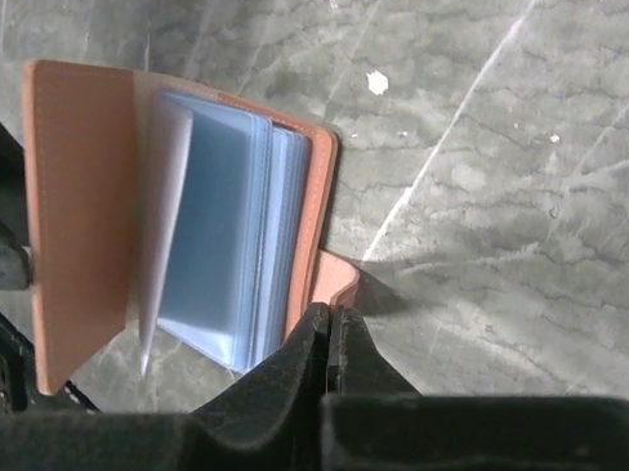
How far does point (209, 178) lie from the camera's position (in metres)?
0.204

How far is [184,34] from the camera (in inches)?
8.68

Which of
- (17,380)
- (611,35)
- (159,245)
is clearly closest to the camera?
(611,35)

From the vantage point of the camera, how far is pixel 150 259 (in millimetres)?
214

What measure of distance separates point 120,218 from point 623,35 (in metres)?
0.166

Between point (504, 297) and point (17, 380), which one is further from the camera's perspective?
point (17, 380)

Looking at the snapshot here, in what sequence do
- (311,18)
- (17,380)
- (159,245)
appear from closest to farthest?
1. (311,18)
2. (159,245)
3. (17,380)

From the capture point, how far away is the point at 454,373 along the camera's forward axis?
0.167m

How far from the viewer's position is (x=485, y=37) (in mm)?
141

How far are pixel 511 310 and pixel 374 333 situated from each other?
50 millimetres

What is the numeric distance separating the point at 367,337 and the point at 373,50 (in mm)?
89

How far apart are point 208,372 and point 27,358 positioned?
8.25 inches

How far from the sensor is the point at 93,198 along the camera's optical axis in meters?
0.190

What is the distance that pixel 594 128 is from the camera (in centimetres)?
12.8

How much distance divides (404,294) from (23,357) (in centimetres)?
33.0

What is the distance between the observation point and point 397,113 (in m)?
0.163

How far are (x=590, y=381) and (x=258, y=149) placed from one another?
4.91 inches

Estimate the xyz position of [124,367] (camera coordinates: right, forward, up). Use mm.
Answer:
(-102, 309, -72)

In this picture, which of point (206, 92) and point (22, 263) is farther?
point (206, 92)

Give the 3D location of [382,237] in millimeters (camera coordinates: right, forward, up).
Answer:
(22, 176, -1)

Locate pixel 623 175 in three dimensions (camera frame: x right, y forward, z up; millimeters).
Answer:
(72, 125, 14)

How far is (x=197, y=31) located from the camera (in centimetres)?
21.5
